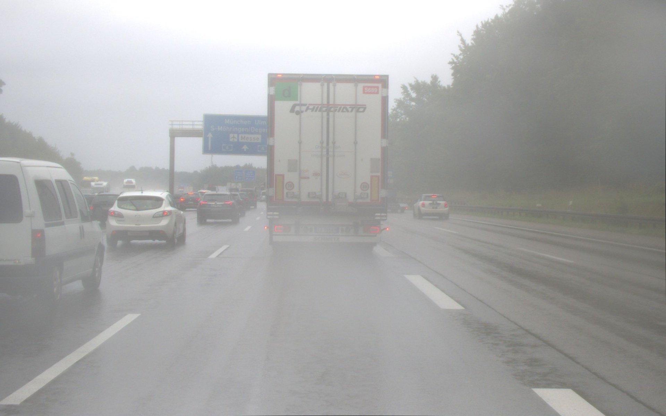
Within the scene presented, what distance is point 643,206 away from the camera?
56117mm

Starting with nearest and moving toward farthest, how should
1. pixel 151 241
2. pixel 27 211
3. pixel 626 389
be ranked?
pixel 626 389
pixel 27 211
pixel 151 241

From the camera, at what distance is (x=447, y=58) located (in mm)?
25071

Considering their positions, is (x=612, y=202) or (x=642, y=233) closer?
(x=642, y=233)

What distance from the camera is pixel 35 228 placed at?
547 inches

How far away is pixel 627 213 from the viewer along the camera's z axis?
54819 millimetres

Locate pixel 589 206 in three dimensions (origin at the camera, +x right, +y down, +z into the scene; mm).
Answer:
(14461, 149, 66356)

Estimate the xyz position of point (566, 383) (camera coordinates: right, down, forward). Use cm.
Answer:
(187, 142, 945)

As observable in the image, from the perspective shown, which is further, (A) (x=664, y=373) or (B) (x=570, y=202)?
(B) (x=570, y=202)

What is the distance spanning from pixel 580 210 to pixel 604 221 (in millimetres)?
3863

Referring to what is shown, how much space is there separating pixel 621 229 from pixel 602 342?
42.4 meters

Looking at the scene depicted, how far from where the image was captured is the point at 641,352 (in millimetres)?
11331

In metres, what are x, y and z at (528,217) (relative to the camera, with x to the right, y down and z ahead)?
(12.33, 0.85, 74.33)

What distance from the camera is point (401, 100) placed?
82.9ft

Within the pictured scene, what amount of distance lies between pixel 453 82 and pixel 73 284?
12.2 metres

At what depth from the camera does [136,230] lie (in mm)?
29840

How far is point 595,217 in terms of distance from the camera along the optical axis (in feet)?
200

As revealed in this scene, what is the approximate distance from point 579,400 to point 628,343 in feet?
11.7

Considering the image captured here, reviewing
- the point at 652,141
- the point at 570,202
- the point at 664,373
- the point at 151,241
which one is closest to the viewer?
the point at 664,373

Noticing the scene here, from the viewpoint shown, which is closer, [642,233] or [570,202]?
[642,233]

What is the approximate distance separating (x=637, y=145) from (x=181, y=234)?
53.3 meters

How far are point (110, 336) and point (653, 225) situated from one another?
42232mm

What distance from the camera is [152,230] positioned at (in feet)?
97.7
